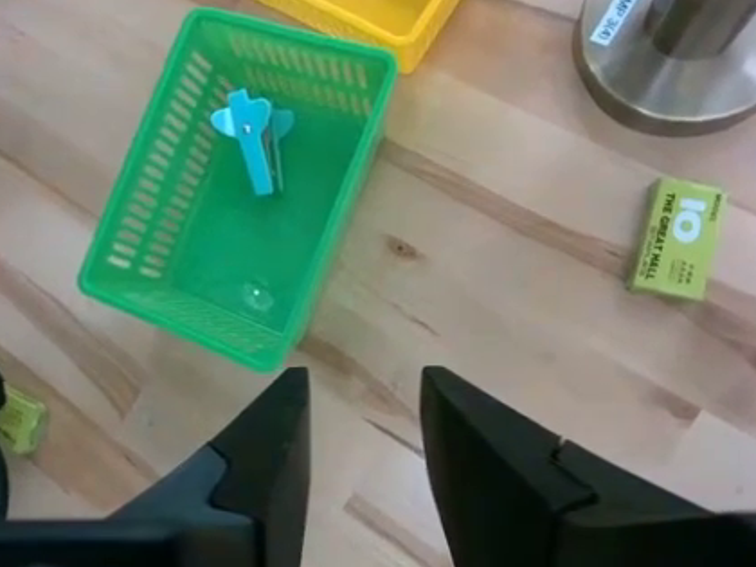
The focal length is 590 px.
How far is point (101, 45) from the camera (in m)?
0.37
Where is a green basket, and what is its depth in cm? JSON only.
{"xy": [155, 233], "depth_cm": 31.7}
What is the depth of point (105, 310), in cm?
34.7
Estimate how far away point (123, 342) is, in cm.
34.1
